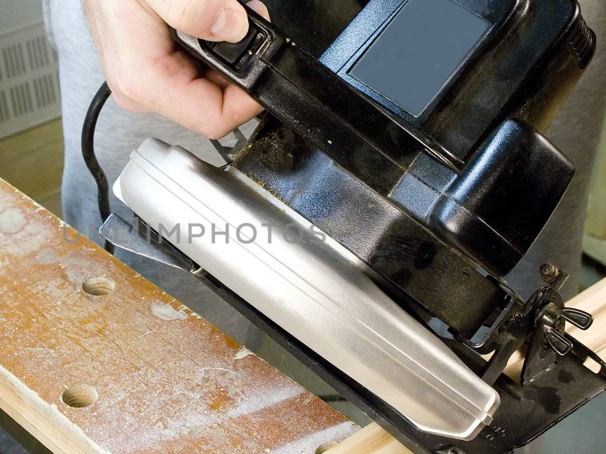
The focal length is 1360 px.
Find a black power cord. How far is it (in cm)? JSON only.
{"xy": [94, 156], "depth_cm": 92.8}
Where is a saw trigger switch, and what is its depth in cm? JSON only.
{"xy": [237, 47], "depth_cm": 72.2}
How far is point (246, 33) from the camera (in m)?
0.718
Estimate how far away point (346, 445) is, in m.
0.747
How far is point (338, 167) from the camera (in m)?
0.737
